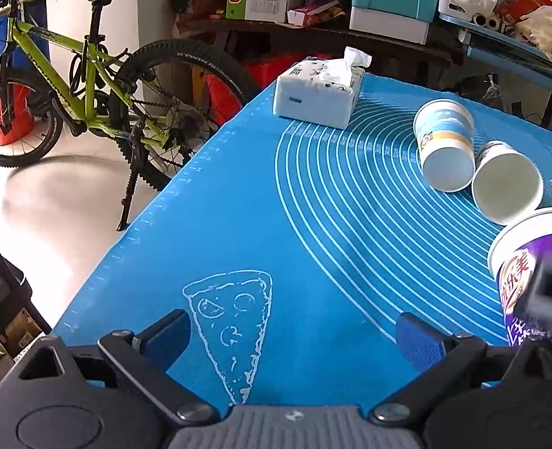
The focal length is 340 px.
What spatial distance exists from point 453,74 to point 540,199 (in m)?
1.043

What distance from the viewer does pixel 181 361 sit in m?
0.148

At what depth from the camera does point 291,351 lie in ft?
0.512

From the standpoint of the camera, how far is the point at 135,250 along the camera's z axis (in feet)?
0.664

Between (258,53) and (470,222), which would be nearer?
(470,222)

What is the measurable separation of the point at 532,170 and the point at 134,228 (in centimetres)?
31.1

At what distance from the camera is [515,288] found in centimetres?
14.3

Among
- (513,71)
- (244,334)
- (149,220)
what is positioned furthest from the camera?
(513,71)

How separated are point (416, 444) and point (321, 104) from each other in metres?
0.337

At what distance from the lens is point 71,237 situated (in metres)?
0.815

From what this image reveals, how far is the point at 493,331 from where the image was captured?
0.164m

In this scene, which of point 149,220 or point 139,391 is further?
point 149,220

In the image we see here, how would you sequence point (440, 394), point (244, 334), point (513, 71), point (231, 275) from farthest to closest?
1. point (513, 71)
2. point (231, 275)
3. point (244, 334)
4. point (440, 394)

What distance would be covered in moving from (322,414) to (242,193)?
206 mm

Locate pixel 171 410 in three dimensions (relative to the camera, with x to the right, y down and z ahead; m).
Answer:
(-0.023, 0.039, 0.061)

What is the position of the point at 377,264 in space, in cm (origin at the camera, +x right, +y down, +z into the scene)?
(6.4, 2.5, 20.3)

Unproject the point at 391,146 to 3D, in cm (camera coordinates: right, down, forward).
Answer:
(12.1, -8.3, 33.1)

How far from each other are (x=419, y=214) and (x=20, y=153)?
1.513 meters

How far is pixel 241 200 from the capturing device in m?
0.246

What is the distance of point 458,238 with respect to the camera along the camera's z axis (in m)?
0.226

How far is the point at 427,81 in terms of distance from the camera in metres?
1.084

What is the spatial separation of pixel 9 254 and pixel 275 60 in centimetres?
106.7

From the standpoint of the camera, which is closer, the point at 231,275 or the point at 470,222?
the point at 231,275
